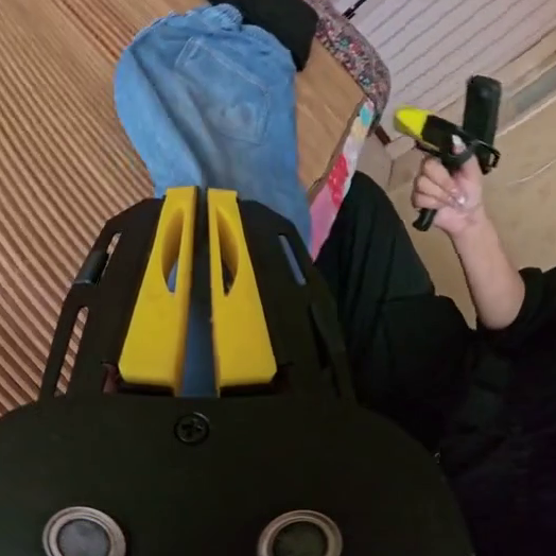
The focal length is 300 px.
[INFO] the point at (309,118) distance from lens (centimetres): 43.6
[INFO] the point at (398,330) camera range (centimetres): 47.4
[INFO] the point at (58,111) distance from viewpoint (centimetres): 16.6
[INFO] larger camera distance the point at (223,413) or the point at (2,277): point at (2,277)
